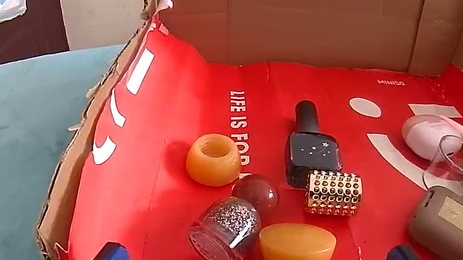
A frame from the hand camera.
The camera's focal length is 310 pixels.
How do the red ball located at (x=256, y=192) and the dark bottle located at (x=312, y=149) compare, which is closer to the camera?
the red ball
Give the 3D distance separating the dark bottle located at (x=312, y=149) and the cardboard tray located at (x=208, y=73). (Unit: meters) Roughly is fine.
0.16 m
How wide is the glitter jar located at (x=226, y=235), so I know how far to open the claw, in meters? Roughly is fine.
0.03 m
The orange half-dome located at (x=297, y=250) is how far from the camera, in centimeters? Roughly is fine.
14 cm
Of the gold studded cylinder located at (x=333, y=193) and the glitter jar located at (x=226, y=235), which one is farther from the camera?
the gold studded cylinder
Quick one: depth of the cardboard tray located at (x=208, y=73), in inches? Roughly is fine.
12 in
